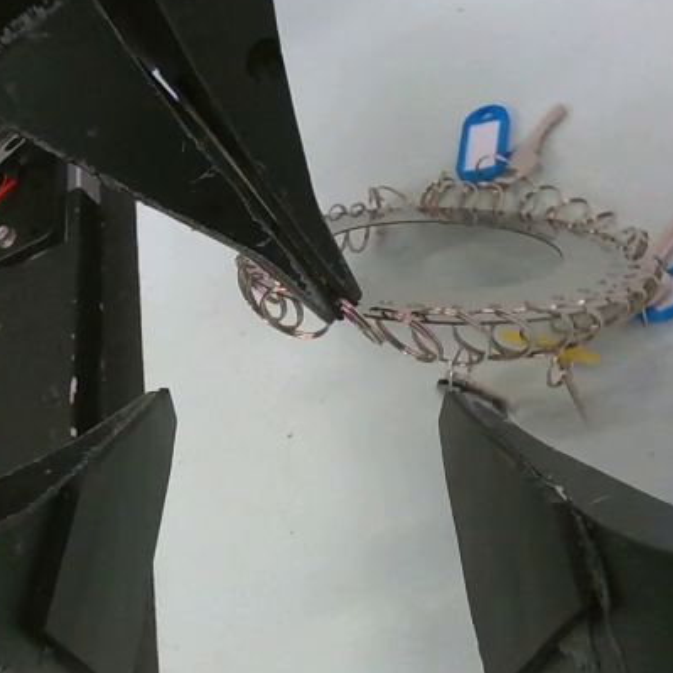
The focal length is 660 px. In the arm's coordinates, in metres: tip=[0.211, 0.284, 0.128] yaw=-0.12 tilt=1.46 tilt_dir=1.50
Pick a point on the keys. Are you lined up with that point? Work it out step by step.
Keys: pixel (484, 144)
Going straight down, the gripper lands at: (428, 536)
Offset right in the picture ≈ 0.046 m
Offset up in the picture ≈ 0.176 m
Picture right, in the arm's axes = (cos(yaw), sin(yaw)) = (cos(-0.12), sin(-0.12)) = (0.993, -0.120)
Picture up, in the arm's axes = (-sin(yaw), cos(yaw)) = (0.120, 0.993)
Move = offset right × picture right + offset up × picture up = 0.046 × (0.993, -0.120) + 0.176 × (0.120, 0.993) = (0.067, 0.169) m
Target = tip + move = (0.211, 0.284) + (0.067, 0.169) = (0.278, 0.453) m
Length of the move = √(0.067² + 0.169²) = 0.182 m
Lined up (within 0.02 m)? 0.182 ≥ 0.02, so no
